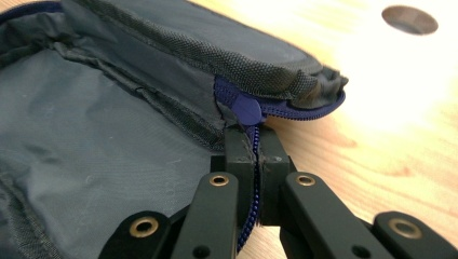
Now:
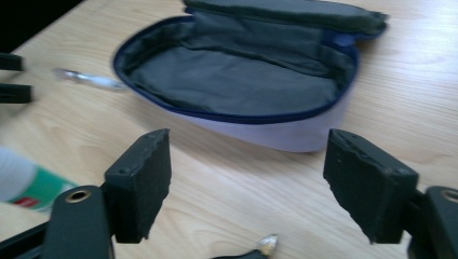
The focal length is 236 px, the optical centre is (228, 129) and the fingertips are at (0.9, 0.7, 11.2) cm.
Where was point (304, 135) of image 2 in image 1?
out of view
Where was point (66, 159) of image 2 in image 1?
out of view
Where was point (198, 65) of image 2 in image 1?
[62, 91]
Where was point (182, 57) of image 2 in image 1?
[48, 71]
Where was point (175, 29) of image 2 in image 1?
[38, 23]
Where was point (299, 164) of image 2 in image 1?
out of view
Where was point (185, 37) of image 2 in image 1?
[57, 35]
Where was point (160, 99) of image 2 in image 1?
out of view
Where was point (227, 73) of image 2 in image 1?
[93, 117]
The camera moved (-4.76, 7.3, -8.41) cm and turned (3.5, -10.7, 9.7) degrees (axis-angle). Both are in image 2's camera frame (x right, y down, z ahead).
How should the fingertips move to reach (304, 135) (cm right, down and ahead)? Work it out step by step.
Same point in image 1: out of view, so can't triangulate
Estimated depth ≈ 17.0 cm
Right of the camera = (x − centre x) × depth ÷ focal length = (304 − 228) × 17.0 ÷ 236 = 5.5 cm
Down from the camera = (y − centre y) × depth ÷ focal length = (135 − 129) × 17.0 ÷ 236 = 0.4 cm
Offset = (right, down, depth) − fingertips = (5.5, 0.4, 17.0) − (0.9, 0.7, 11.2) = (4.6, -0.3, 5.8) cm
Between the fingers? no
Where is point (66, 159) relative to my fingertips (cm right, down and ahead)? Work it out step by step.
Same point in image 1: out of view, so can't triangulate
Estimated depth ≈ 23.7 cm
Right of the camera ≈ -16.5 cm
Down from the camera ≈ 3.0 cm
Offset = (right, down, depth) − fingertips = (-16.5, 3.0, 23.7) − (0.9, 0.7, 11.2) = (-17.4, 2.3, 12.5) cm
Between the fingers? no
